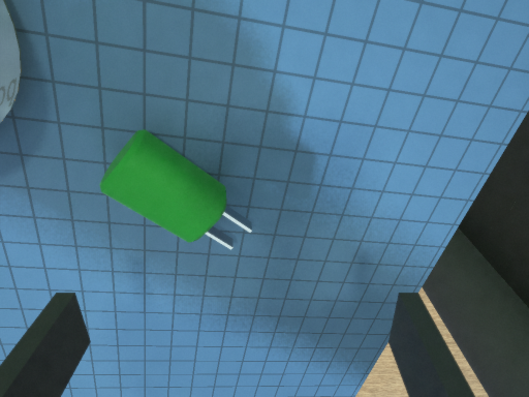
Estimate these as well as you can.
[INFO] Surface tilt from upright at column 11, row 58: 0 deg
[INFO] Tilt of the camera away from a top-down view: 35 deg
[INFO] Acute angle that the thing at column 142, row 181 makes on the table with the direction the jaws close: 44 deg
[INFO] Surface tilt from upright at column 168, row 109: 90 deg
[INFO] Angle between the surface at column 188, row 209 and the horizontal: 3 deg
